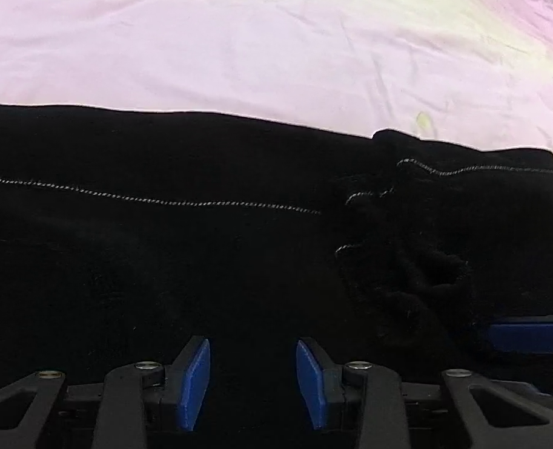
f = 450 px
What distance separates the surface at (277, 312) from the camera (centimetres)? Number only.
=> 20.2
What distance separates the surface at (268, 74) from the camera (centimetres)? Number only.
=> 35.2
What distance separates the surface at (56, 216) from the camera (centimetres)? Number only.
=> 20.4
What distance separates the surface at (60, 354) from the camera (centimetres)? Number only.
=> 16.8
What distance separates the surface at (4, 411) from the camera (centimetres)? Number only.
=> 7.4
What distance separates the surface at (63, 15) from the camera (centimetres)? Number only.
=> 33.3
